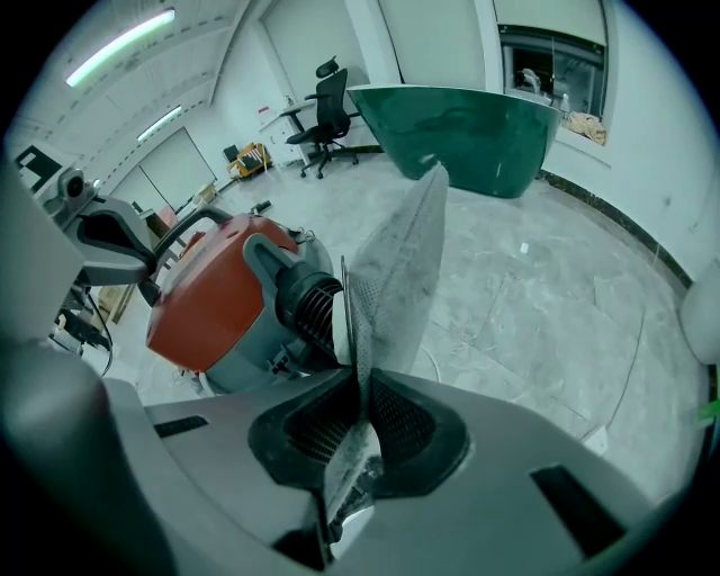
Question: need distance the spot at (212, 198) to the spot at (221, 302)
Measure in mm. No need to be exact. Return JSON.
Answer: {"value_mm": 5130}

Question: Which has the larger depth value, the black ribbed collar near (309, 298) or the spot at (464, 288)? Return JSON.
Answer: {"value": "spot at (464, 288)"}

Question: Distance of the spot at (351, 138) from camera < 1300 mm? Return JSON.
Answer: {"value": false}

